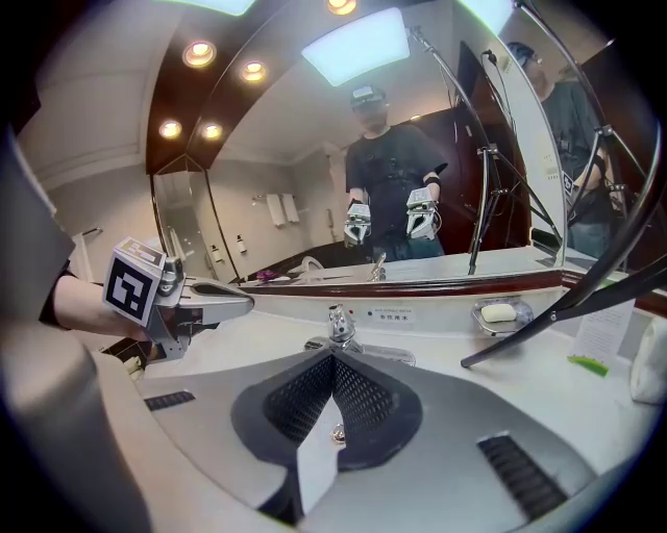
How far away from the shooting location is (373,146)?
704 mm

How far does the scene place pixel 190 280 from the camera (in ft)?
0.621

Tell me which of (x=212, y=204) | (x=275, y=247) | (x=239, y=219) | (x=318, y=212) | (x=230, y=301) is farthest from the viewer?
(x=318, y=212)

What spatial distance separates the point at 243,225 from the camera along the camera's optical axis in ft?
4.664

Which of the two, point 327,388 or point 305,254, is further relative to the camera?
point 305,254

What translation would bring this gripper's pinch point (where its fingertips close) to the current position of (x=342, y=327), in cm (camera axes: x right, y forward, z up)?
(2.1, 17.8, -5.6)

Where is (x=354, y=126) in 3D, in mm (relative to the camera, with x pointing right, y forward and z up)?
(241, 1509, 1731)

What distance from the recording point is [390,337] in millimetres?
343

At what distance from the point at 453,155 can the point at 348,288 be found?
1168mm

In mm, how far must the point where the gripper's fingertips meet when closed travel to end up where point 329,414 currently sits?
199

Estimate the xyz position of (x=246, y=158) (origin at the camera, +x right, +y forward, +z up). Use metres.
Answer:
(-0.985, 1.406, 1.236)

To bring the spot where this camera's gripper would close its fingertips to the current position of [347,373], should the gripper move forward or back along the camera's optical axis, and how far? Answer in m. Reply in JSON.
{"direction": "back", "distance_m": 0.020}

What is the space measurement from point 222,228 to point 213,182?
0.465m

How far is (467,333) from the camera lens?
0.848ft

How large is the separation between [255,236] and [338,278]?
44.15 inches

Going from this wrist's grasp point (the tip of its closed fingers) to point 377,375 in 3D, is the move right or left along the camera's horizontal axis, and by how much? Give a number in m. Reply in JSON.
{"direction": "right", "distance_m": 0.030}

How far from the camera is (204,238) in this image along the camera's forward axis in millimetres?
1138

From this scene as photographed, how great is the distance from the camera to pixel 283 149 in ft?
5.401

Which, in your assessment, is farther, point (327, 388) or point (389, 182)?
point (389, 182)

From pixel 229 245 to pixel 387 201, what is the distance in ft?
4.508

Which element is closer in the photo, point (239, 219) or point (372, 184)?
point (372, 184)

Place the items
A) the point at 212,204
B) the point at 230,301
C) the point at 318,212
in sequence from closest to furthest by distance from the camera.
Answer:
the point at 230,301 → the point at 212,204 → the point at 318,212

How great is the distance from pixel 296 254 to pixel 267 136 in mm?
1430

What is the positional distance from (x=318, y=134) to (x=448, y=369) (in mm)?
2283

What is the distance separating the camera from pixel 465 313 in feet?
0.828

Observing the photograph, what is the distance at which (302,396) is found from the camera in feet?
0.247

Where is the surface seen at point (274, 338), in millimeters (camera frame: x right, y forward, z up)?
(-194, 465, -224)
